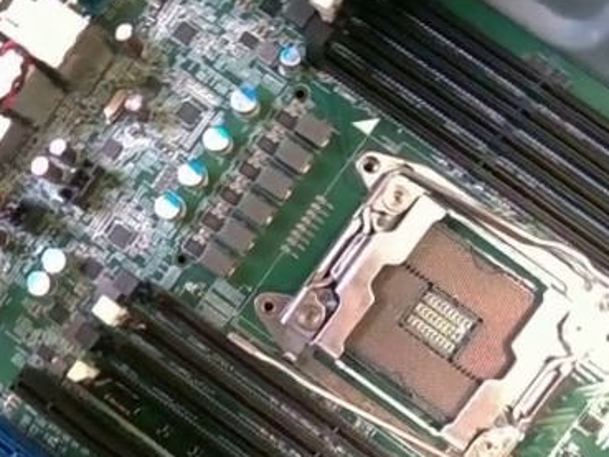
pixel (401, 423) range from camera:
0.207m
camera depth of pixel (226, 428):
0.202m
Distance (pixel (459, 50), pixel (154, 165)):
0.105m
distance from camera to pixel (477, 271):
0.211m
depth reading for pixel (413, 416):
0.201m
